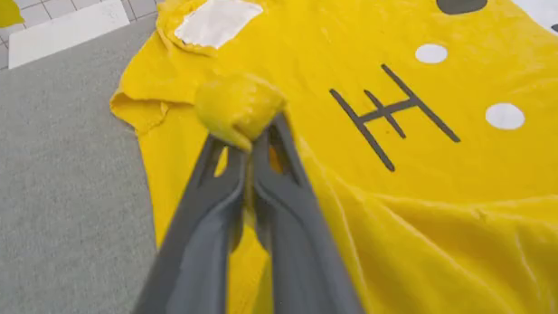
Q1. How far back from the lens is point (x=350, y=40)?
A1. About 289 millimeters.

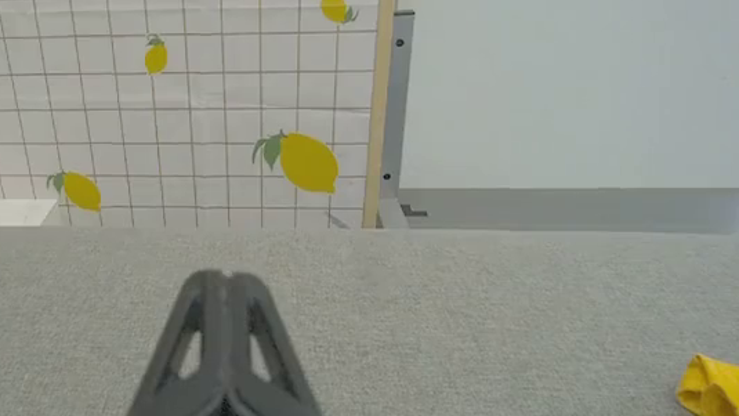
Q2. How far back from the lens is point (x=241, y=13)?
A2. About 864 millimeters.

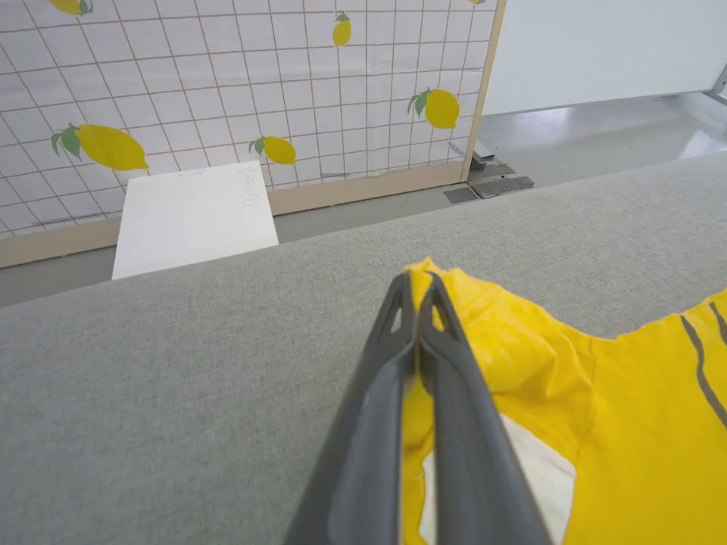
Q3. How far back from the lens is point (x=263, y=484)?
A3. About 162 millimeters.

